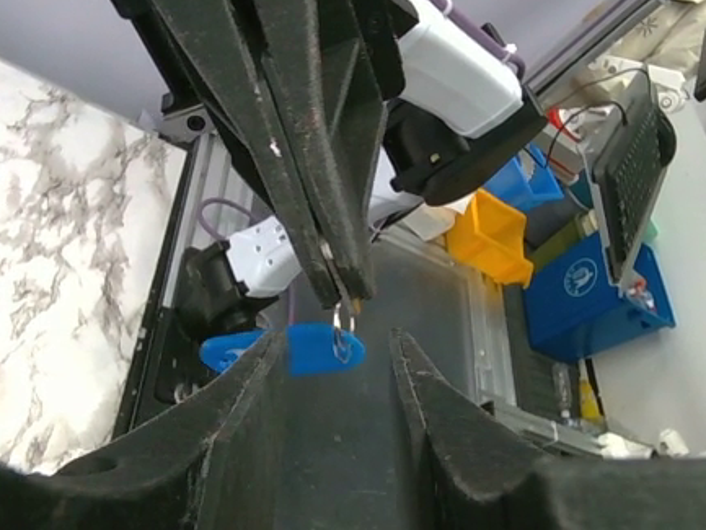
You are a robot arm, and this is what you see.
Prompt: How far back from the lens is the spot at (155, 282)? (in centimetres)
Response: about 74.9 cm

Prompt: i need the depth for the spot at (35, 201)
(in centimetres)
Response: about 70.7 cm

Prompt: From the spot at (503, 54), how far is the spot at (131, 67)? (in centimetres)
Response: about 53.7 cm

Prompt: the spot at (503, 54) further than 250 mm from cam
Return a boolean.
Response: true

